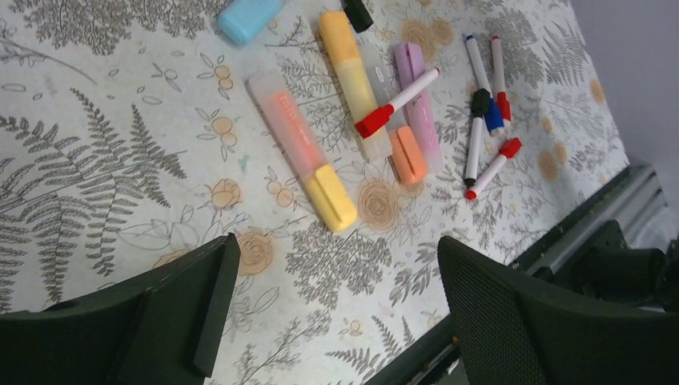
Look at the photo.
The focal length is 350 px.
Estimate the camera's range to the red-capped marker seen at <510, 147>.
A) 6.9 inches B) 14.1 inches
B
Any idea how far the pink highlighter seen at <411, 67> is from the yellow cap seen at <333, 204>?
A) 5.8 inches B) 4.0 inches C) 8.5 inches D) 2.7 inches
A
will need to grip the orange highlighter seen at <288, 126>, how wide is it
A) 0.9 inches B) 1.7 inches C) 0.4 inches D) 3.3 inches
A
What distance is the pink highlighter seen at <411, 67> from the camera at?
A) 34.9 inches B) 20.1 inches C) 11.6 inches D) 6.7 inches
C
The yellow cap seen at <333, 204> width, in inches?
0.9 inches
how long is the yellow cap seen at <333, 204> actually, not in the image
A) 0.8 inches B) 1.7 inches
B
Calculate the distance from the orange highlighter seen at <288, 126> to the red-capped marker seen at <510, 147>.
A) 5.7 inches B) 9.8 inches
B
